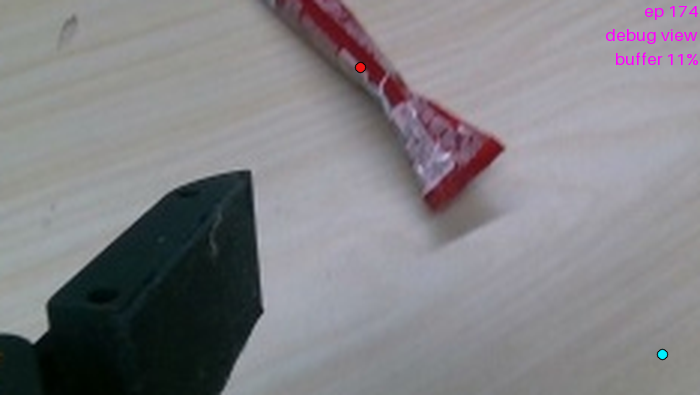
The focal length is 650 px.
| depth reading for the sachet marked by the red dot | 21.2 cm |
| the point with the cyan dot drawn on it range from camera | 15.9 cm |
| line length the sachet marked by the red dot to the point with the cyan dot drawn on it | 12.5 cm |
